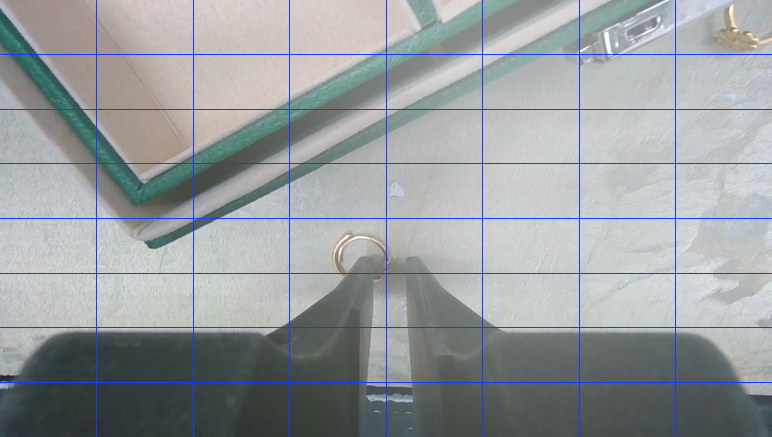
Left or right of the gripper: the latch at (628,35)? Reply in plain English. Confirmed: right.
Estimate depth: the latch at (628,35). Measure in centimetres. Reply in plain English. It's 6.6 cm away.
